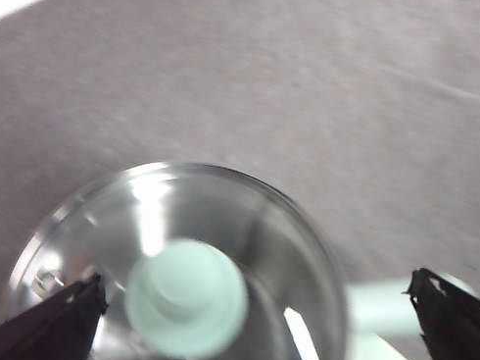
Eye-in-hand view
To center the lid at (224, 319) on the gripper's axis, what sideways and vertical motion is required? 1.5 cm left and 5.0 cm down.
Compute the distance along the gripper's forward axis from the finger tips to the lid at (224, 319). Approx. 5.0 cm.
